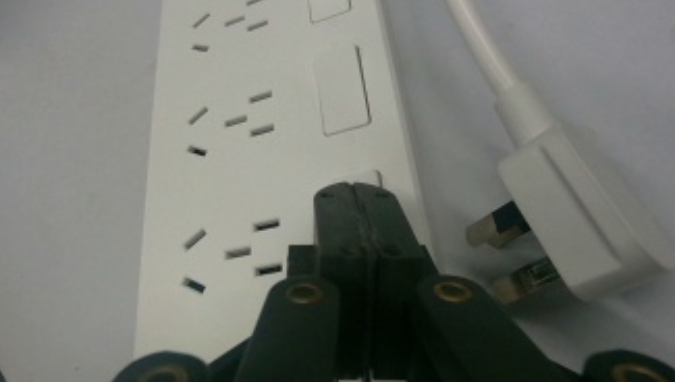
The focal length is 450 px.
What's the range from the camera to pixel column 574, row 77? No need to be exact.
The estimated depth of pixel column 574, row 77 from the camera is 14 cm.
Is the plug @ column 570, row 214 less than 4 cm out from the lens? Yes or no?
no
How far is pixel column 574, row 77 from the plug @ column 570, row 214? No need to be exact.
The segment joining pixel column 574, row 77 and the plug @ column 570, row 214 has a length of 7 cm.
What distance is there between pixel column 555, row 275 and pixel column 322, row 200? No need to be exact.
The direct distance between pixel column 555, row 275 and pixel column 322, row 200 works out to 6 cm.
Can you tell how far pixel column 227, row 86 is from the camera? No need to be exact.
Pixel column 227, row 86 is at a depth of 15 cm.
